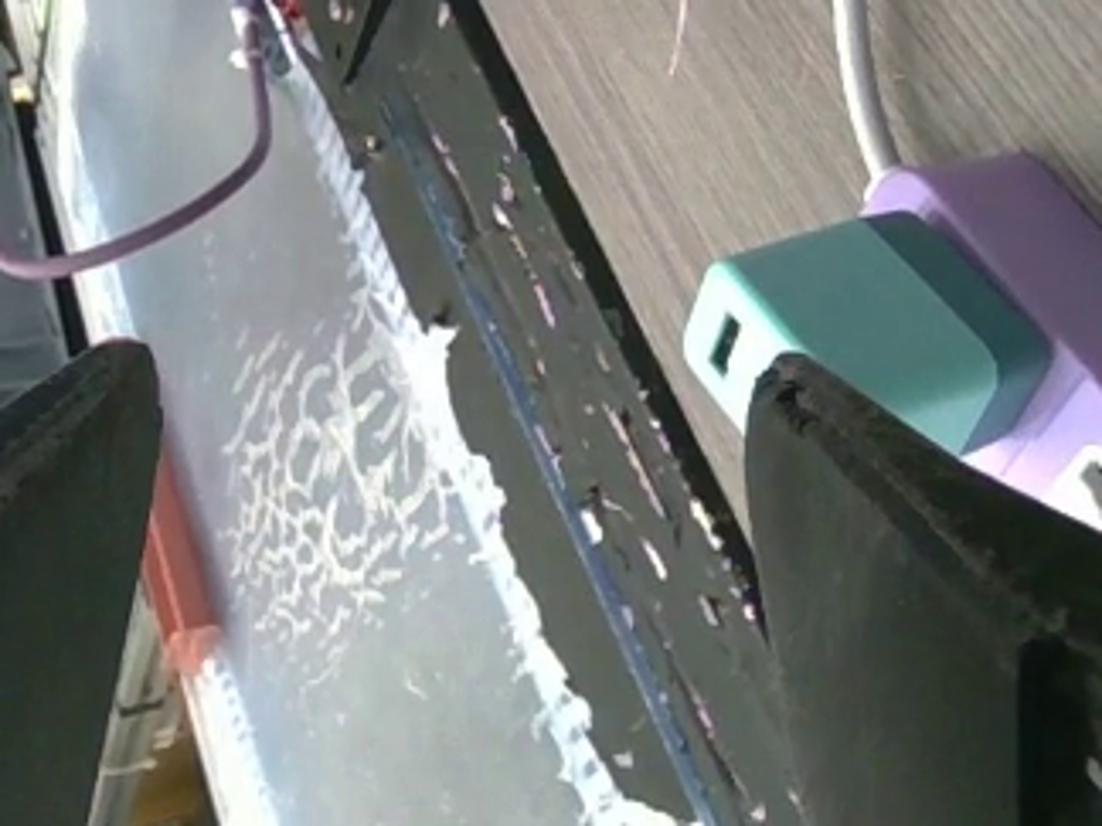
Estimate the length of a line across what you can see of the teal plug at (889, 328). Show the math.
True size ≈ 5.8 cm
Edges: (696, 304), (1046, 349)
Size in the image = √((1046 − 696)² + (349 − 304)²) = 353 px
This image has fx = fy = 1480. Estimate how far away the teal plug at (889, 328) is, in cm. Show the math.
Distance from the camera = focal length × true size / size in the image = 1480 × 5.8 / 353 = 24.3 cm
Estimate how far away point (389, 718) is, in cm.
60.7
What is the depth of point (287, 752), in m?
0.740
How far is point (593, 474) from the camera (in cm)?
44.5
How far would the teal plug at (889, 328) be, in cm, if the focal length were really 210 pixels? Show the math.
Distance from the camera = focal length × true size / size in the image = 210 × 5.8 / 353 = 3.5 cm
